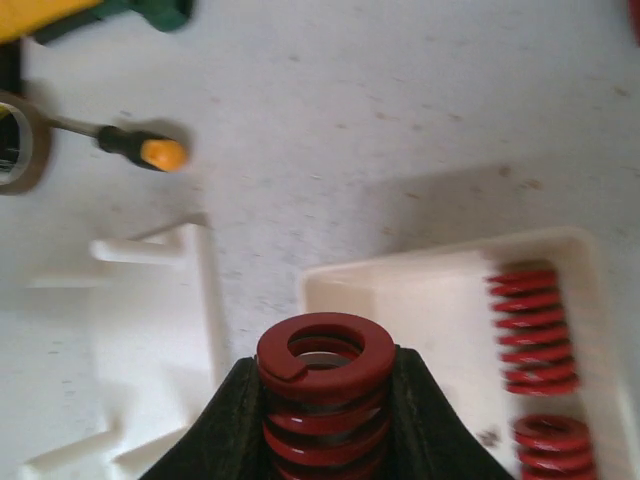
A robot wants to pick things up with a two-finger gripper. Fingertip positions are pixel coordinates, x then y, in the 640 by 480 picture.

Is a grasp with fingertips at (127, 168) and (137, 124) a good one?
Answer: Yes

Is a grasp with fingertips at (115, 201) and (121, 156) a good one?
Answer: No

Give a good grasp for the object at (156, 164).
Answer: [[133, 179], [148, 123]]

